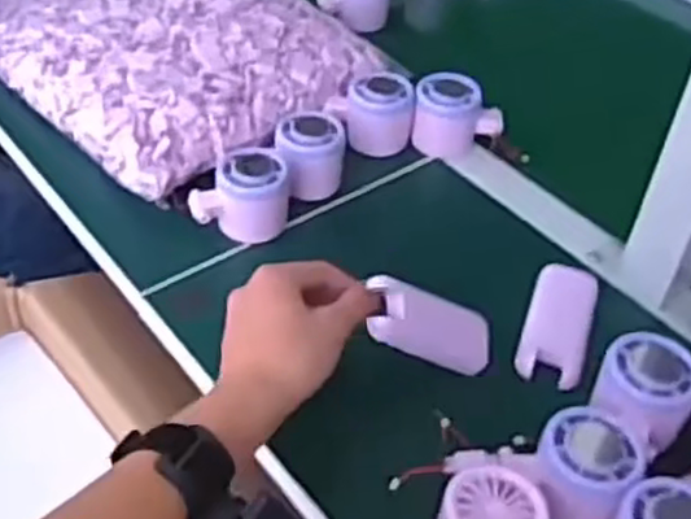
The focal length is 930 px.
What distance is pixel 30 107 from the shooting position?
81.9 centimetres

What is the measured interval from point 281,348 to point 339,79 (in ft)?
1.229

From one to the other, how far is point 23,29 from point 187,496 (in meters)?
0.558

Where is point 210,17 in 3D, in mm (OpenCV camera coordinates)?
(-122, -220, 827)

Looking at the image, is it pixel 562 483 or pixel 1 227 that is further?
pixel 1 227

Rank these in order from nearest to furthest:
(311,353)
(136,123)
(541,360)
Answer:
(311,353) < (541,360) < (136,123)

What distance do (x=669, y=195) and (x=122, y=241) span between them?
0.415 metres

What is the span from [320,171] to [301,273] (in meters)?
0.191

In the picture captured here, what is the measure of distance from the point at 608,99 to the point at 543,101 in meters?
0.095

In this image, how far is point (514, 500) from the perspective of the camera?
0.522m

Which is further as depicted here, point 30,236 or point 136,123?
point 30,236

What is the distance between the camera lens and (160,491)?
1.417 ft

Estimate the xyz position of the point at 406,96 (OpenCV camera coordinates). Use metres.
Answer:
(0.052, -0.140, 0.799)

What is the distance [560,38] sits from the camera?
1337 mm

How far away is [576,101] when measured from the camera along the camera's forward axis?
138.0 cm

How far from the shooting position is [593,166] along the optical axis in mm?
1407

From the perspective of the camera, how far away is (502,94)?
4.683ft

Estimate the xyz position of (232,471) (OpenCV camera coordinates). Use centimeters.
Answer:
(-5.6, 10.5, 46.9)

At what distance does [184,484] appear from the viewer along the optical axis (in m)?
0.444

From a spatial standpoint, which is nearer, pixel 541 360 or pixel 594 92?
pixel 541 360

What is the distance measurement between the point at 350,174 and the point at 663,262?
27.7 cm

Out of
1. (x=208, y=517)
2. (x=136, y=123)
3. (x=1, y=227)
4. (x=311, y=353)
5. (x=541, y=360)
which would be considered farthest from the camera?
(x=1, y=227)

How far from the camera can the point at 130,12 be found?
32.78 inches
